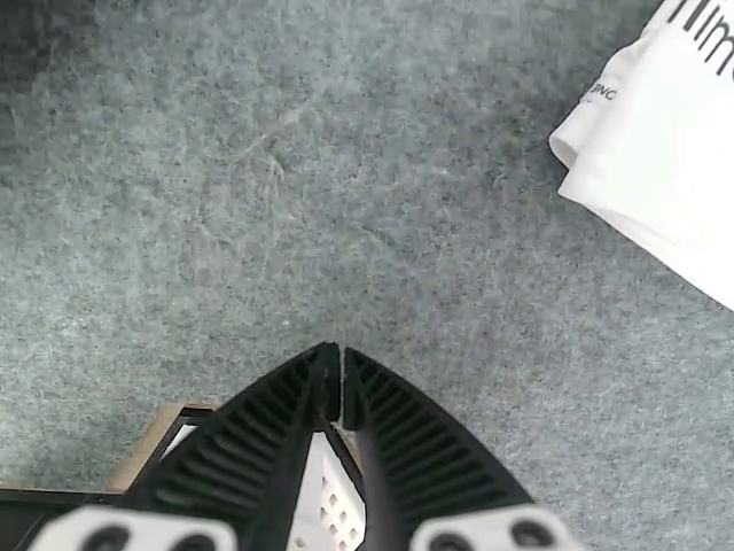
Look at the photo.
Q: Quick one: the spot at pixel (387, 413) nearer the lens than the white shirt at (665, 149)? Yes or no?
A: yes
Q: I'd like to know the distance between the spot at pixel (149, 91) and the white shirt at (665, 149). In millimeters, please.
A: 183 mm
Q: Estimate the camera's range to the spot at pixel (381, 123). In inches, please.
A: 7.8 in
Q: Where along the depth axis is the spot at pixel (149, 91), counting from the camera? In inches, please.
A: 7.5 in
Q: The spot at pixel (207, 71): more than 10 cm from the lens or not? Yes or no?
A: yes
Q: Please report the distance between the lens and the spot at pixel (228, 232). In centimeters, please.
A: 20.9 cm
